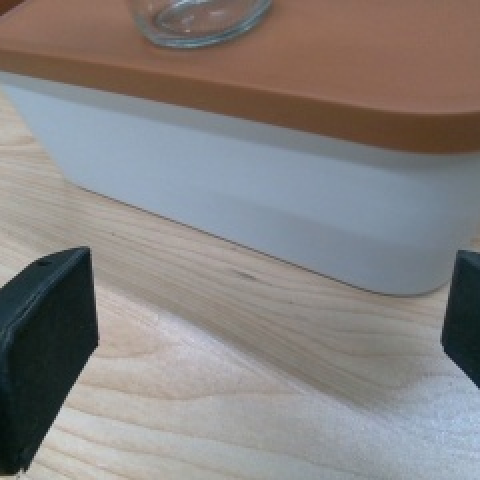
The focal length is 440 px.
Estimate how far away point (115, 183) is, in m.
0.232
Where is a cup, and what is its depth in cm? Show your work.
Pixel: (183, 25)
Endpoints: (137, 24), (255, 24)
Span in pixels = 255 − 137 = 118 px
Physical span ≈ 4.6 cm
Depth = focal length × physical span ÷ span in pixels = 440 × 4.6 ÷ 118 = 17.2 cm
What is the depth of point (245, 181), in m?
0.167
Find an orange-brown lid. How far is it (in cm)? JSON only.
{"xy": [417, 75], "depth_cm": 12.9}
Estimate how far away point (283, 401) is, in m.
0.162
